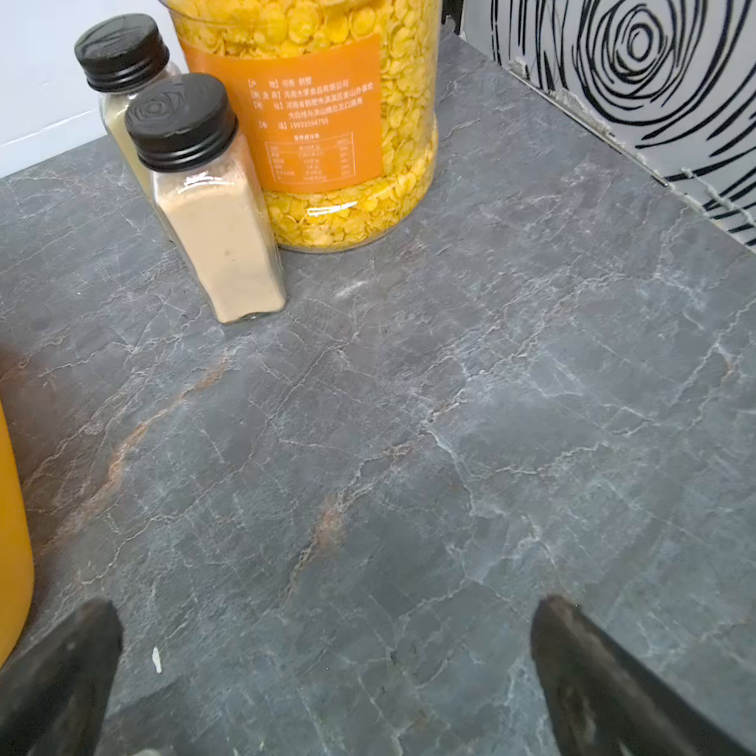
As the wrist camera sees it, which direction, right or left, takes the gripper away from contact with the jar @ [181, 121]?

Right

If the gripper sweeps from the far right of the camera view to the far left, does it pass the jar before or after passing its current position?

After

